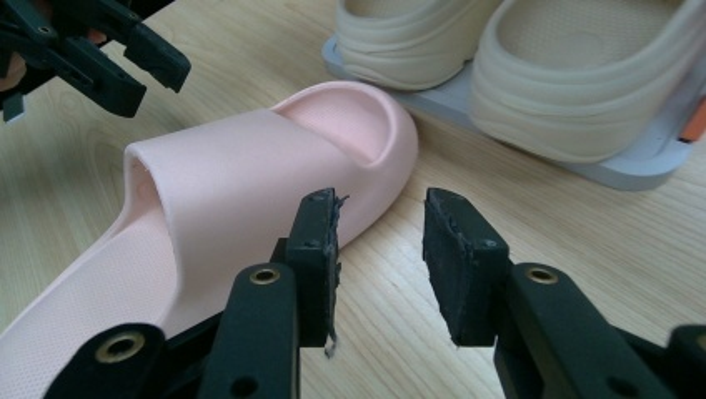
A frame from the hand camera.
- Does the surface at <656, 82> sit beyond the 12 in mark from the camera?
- no
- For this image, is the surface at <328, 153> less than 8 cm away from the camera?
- no
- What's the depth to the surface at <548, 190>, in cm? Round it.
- around 19 cm
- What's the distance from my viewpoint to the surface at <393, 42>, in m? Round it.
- around 0.20 m
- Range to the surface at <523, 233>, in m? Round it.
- around 0.18 m
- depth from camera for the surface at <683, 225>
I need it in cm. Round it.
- around 16 cm
